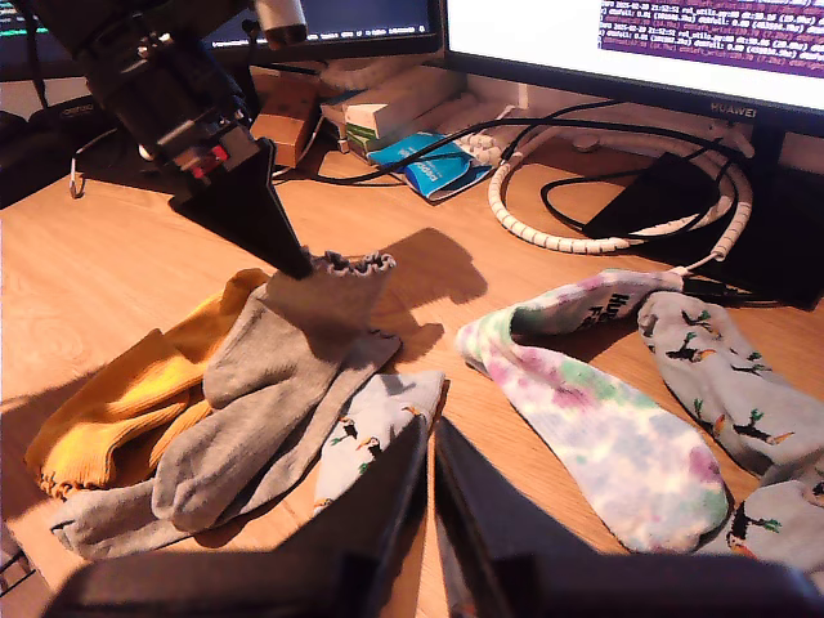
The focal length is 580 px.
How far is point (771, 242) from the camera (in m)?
0.447
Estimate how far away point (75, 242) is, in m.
0.630
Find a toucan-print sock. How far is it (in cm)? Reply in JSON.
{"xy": [767, 424], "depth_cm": 30.1}
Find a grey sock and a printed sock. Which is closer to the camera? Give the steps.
Grey sock: at (107, 522), depth: about 33.0 cm
Printed sock: at (384, 406), depth: about 37.5 cm
Compare the depths: 33.0 < 37.5
Closer: grey sock
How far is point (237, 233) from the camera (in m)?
0.331
